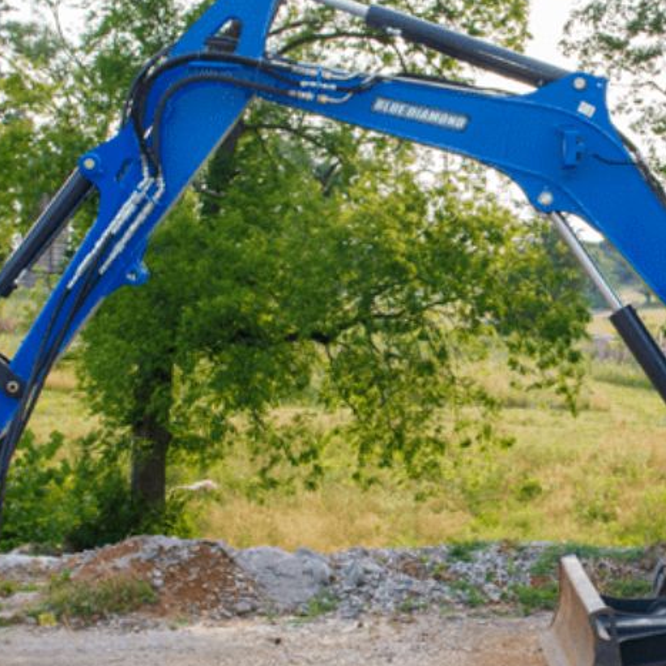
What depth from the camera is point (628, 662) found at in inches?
309

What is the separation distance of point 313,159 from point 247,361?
123 inches

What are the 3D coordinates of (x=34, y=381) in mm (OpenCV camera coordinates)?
(-1595, 259, 8118)

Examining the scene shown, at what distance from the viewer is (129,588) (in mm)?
10350

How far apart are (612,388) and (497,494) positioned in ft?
50.5

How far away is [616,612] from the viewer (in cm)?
823

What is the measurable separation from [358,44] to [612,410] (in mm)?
15665

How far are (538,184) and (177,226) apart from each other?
782 centimetres

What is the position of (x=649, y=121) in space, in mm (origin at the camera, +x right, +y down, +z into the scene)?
(3464, -2311, 16881)

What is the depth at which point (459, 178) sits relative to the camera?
16282mm

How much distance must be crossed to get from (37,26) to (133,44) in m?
8.12

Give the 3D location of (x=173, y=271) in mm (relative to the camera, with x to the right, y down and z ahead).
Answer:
(-1611, -618, 15353)

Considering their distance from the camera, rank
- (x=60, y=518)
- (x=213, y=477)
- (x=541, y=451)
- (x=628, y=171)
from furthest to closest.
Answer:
(x=541, y=451) → (x=213, y=477) → (x=60, y=518) → (x=628, y=171)

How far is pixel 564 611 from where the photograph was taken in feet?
28.7

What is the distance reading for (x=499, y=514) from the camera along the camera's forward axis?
63.7 ft

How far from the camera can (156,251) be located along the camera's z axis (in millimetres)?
15552

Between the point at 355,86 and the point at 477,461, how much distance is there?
600 inches

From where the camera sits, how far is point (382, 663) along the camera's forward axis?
8.94 metres

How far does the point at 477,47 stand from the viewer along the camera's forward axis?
807cm

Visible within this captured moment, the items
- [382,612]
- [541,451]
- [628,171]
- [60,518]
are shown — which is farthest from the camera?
[541,451]

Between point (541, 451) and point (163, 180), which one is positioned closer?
point (163, 180)

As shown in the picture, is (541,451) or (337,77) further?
(541,451)
